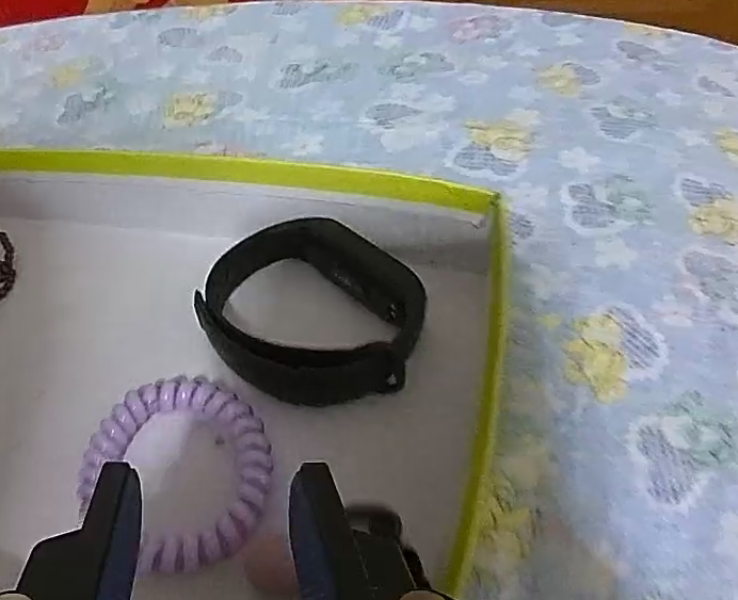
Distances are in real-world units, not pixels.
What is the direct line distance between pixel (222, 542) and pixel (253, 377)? 47 millimetres
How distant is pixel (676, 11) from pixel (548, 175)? 1028 millimetres
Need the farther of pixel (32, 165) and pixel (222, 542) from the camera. pixel (32, 165)
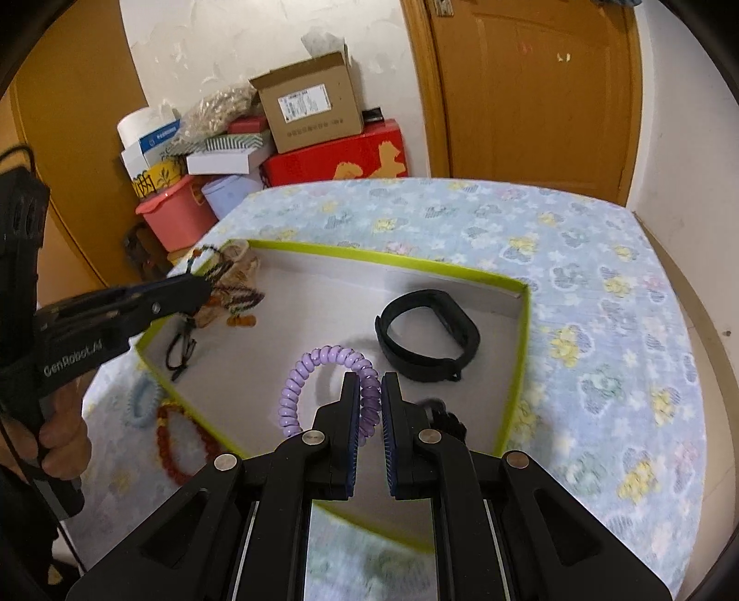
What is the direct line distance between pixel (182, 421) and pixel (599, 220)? 436 millimetres
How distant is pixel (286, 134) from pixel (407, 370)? 747 millimetres
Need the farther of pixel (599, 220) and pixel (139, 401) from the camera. pixel (599, 220)
